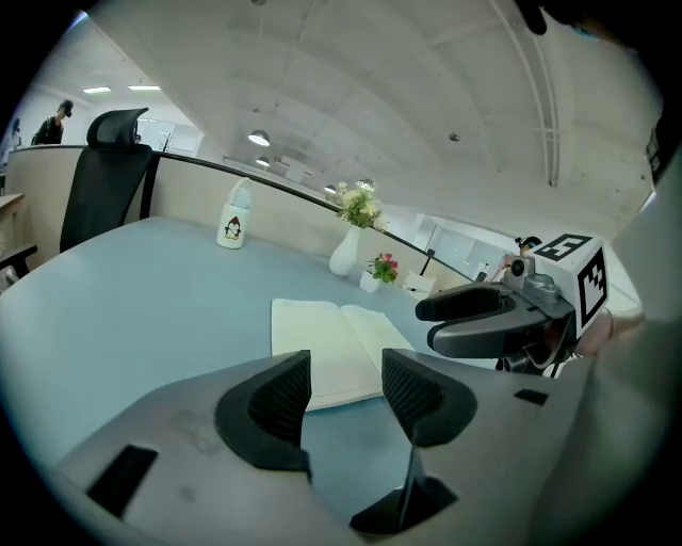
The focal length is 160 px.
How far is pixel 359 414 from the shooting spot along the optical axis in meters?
0.151

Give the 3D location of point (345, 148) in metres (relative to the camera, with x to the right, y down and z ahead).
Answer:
(0.035, -3.721, 4.137)

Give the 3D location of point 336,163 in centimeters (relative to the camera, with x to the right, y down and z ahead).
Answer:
(-29.1, -375.9, 493.1)

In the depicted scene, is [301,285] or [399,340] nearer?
[399,340]

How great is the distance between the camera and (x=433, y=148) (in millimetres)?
2964

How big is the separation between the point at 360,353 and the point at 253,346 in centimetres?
16.2

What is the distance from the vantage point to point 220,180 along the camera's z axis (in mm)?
489

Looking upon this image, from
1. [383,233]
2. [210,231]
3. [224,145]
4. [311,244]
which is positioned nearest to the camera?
[210,231]

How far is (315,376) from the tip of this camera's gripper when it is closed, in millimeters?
109

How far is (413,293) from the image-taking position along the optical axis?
1.094m

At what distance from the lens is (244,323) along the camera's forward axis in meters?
0.214

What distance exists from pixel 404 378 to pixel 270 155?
272.19 inches

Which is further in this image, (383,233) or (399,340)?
(383,233)

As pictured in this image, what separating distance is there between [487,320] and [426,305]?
0.068 metres

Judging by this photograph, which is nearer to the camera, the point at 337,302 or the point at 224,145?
the point at 337,302

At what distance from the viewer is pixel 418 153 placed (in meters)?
3.342

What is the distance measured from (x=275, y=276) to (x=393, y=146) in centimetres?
472.2

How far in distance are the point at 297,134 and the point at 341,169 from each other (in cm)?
188.3

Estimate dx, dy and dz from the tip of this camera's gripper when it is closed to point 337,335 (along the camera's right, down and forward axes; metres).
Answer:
(-0.021, 0.056, 0.157)

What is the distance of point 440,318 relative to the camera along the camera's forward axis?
0.165 m

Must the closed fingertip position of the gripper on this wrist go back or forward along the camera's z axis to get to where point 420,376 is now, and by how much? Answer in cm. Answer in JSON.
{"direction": "back", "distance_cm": 5.3}

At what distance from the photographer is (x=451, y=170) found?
314.6 centimetres

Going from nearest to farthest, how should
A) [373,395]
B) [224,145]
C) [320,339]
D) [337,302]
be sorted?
[373,395], [320,339], [337,302], [224,145]

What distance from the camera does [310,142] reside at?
4143 mm

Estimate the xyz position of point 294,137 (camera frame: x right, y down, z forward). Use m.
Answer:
(-1.526, -4.145, 3.944)

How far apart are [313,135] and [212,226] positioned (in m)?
5.034

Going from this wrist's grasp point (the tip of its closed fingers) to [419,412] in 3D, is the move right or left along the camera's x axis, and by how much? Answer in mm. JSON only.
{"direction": "right", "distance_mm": 25}
